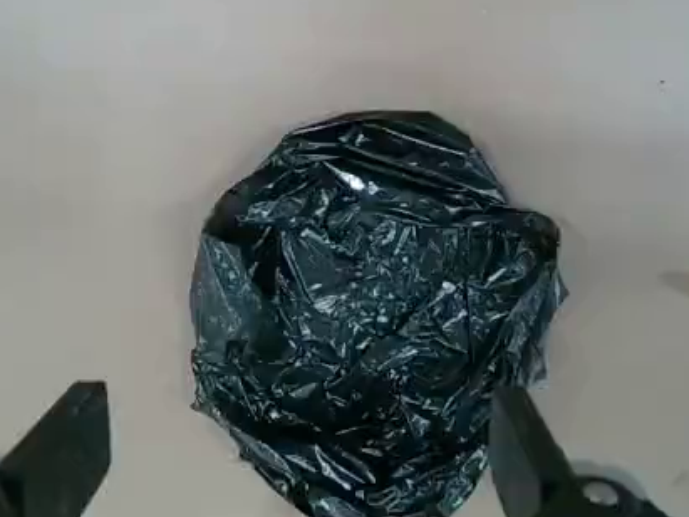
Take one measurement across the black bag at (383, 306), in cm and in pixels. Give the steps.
Real span ~ 33.1 cm
Endpoints: (241, 450), (501, 189)
Span in the image = sqrt((501 - 241)**2 + (450 - 189)**2) = 368 px
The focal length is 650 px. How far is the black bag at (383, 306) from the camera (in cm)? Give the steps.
Depth = focal length * real span / span in the image = 650 * 33.1 / 368 = 58.5 cm
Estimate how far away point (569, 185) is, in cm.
59.9
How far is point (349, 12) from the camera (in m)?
0.574
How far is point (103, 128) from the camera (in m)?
0.593
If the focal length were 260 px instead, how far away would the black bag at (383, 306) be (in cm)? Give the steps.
Depth = focal length * real span / span in the image = 260 * 33.1 / 368 = 23.4 cm
